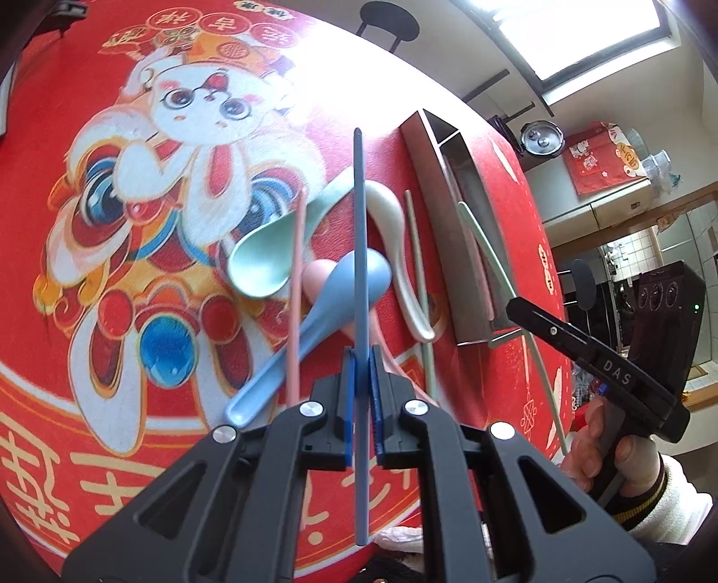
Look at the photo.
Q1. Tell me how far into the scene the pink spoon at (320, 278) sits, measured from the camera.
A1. 17.5 centimeters

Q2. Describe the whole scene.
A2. A table with a red, festively printed cover holds several pastel spoons and thin sticks beside an open box. A dark gripper is at the front, and a hand on the right holds another dark gripping device. A bright window and a kitchen area are visible in the background.

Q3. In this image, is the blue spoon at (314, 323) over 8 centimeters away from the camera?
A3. Yes

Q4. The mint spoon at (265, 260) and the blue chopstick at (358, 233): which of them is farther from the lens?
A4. The mint spoon

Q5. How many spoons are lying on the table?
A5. Four

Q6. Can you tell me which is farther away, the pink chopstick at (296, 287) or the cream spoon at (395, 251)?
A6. The cream spoon

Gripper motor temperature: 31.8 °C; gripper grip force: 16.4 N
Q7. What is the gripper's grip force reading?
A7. 16.4 N

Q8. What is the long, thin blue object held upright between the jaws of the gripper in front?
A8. A chopstick

